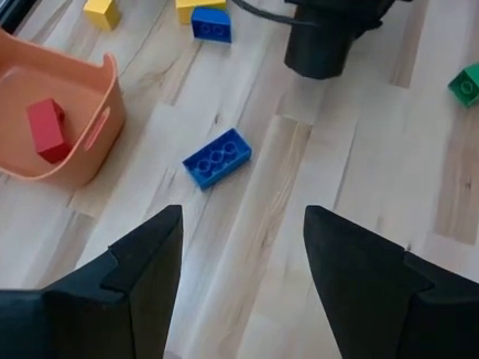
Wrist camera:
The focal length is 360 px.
how far do the fingers have to go forward to get to the blue block at x=217, y=160
Tell me briefly.
253 mm.
Lateral offset, tool tip to the blue block at x=217, y=160? Tell me briefly.
Estimate: 5 mm left.
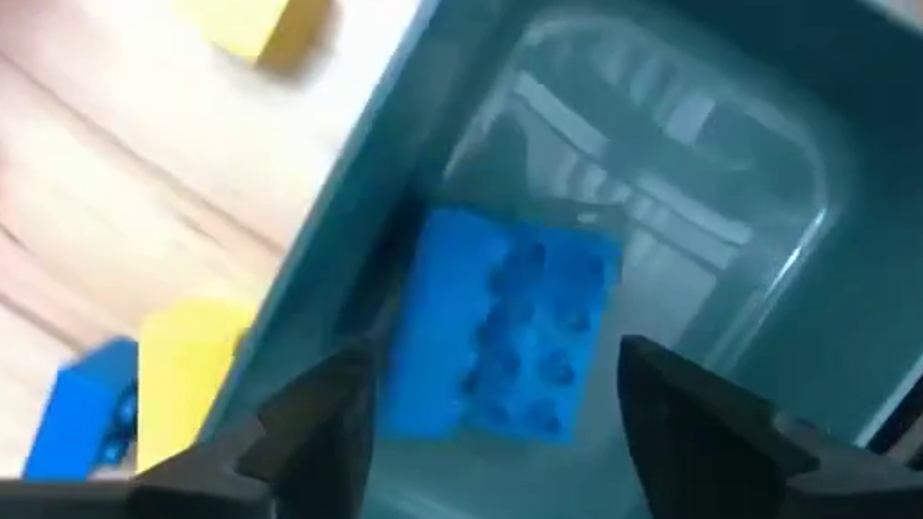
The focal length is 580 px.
how far do the fingers have to go forward to get to the blue block at x=510, y=324
Tell me briefly.
54 mm.
Lateral offset, tool tip to the blue block at x=510, y=324? Tell me briefly.
Estimate: 10 mm right.
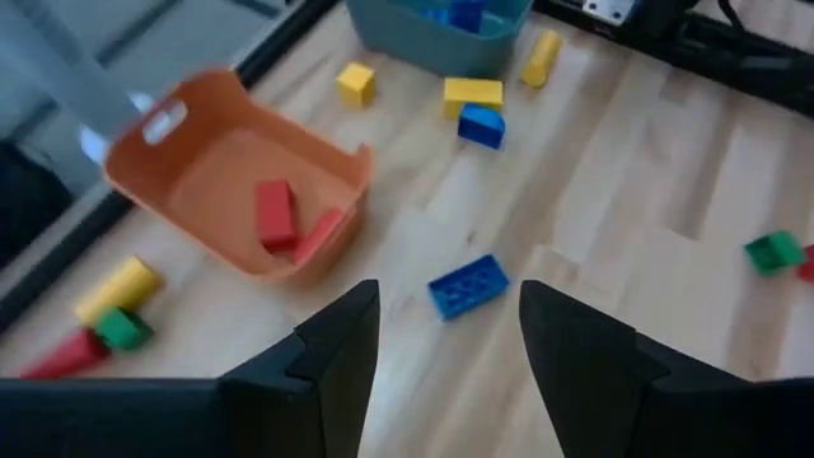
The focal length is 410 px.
how far do the fingers have to go forward to get to the loose blue brick at x=469, y=286
Tell me briefly.
224 mm.
Lateral offset, tool tip to the loose blue brick at x=469, y=286? Tell me briefly.
Estimate: 40 mm right.
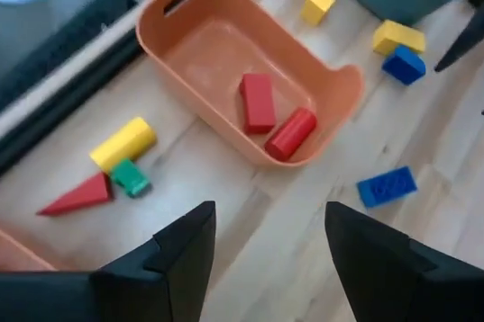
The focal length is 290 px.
how far do the fingers have to go forward to get to the yellow cylinder at x=122, y=143
Tell me briefly.
172 mm.
Lateral offset, tool tip to the yellow cylinder at x=122, y=143? Tell me briefly.
Estimate: 130 mm left.
